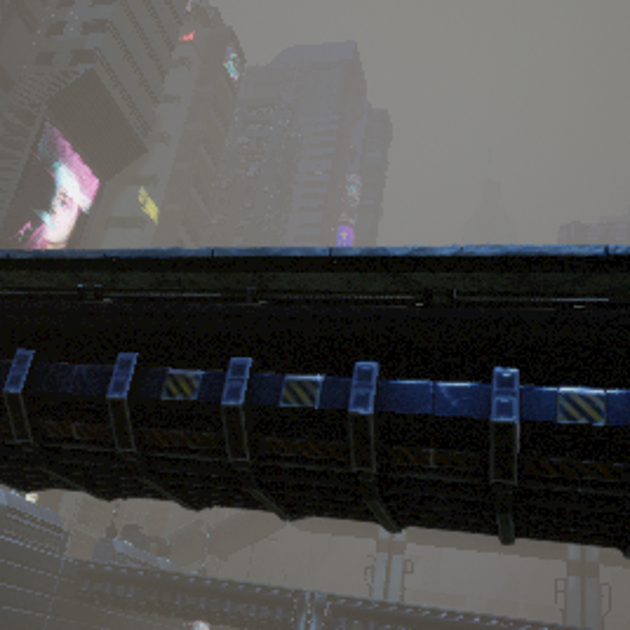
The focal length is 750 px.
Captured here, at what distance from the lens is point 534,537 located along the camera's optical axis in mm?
8664

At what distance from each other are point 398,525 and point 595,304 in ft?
12.2

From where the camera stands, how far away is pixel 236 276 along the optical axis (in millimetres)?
8153

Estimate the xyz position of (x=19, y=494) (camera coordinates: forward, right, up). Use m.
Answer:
(37.70, -15.11, -9.20)

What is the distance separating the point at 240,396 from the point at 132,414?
1327 mm

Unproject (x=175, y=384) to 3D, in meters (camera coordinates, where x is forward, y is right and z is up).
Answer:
(8.01, -1.52, -0.75)

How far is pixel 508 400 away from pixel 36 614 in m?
35.5

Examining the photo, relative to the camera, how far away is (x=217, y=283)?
8.40 metres

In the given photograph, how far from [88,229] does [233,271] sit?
54.2 meters

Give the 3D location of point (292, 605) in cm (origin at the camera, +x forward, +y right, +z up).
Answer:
(3570, -114, -1394)

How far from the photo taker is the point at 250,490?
8.20 meters

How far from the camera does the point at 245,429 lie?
25.1 feet

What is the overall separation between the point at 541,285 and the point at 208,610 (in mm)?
33837

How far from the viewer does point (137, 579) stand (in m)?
38.0

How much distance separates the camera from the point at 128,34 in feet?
193

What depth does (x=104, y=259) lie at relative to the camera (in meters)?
8.27

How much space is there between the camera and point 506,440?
6910 mm

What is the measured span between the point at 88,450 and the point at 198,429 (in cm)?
142
